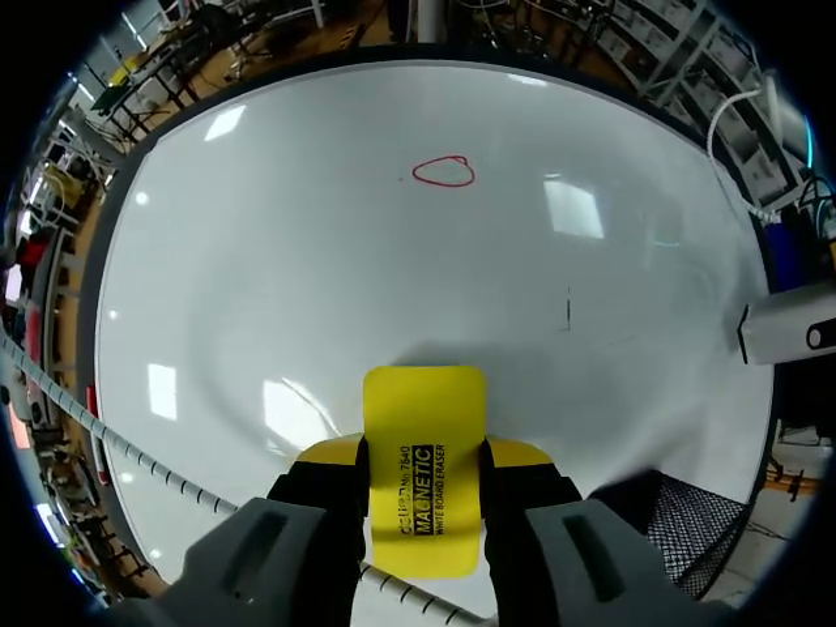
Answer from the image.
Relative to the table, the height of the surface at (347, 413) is 0.0 centimetres.
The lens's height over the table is 13.7 centimetres.
